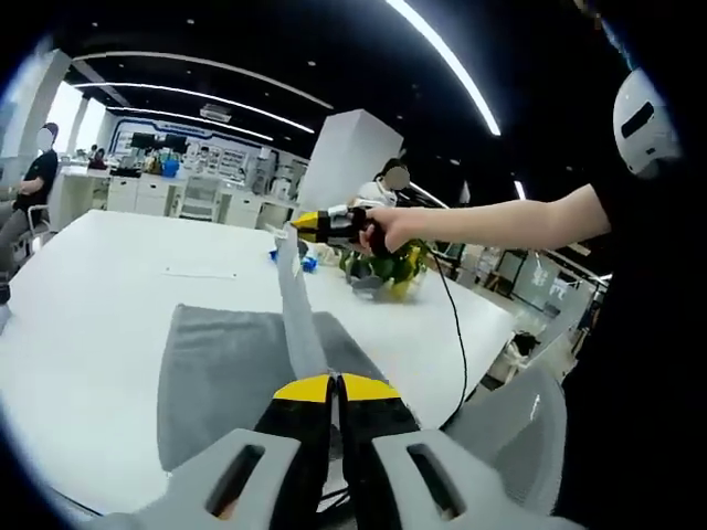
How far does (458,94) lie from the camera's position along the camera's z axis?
1950mm

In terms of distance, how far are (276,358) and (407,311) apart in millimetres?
539

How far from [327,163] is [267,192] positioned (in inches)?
42.35

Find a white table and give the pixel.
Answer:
[99, 309]

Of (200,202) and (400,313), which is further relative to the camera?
(200,202)

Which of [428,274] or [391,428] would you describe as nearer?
[391,428]

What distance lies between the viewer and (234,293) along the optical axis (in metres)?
0.52

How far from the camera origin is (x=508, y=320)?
1.16 meters

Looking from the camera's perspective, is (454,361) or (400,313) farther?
(400,313)

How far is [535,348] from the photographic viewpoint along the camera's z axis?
36.10 inches

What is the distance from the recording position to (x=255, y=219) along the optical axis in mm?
2763

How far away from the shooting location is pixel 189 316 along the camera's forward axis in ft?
1.21

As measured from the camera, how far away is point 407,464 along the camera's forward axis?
0.145ft

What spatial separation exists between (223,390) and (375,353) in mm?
328

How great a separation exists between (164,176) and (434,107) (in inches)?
152.68

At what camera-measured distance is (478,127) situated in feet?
7.86

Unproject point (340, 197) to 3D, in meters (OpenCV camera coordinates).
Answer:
(-0.081, -1.078, 3.426)

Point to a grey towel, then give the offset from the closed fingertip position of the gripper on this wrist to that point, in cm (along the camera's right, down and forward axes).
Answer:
[221,375], offset (-18.2, 10.9, 16.0)

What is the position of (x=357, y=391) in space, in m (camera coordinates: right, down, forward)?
(0.005, 0.052, 0.090)
